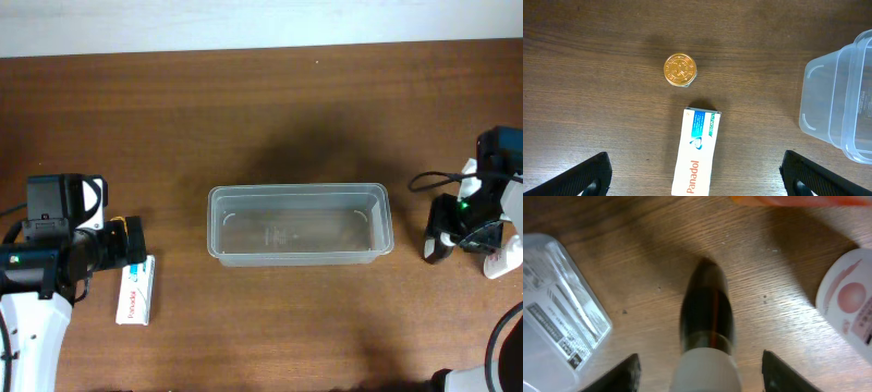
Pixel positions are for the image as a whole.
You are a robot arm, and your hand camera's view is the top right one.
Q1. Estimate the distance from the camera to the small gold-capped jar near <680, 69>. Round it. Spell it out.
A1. twenty-one centimetres

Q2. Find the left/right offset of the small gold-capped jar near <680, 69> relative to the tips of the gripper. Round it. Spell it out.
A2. left two centimetres

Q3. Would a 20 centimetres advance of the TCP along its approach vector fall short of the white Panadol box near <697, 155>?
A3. no

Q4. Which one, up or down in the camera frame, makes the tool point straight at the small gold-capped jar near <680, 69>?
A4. up

